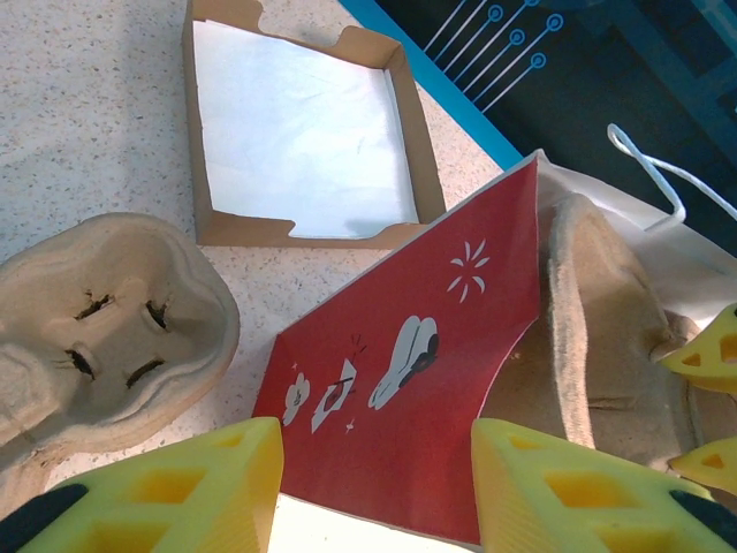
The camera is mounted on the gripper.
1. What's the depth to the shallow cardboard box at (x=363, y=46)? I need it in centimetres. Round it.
45 cm
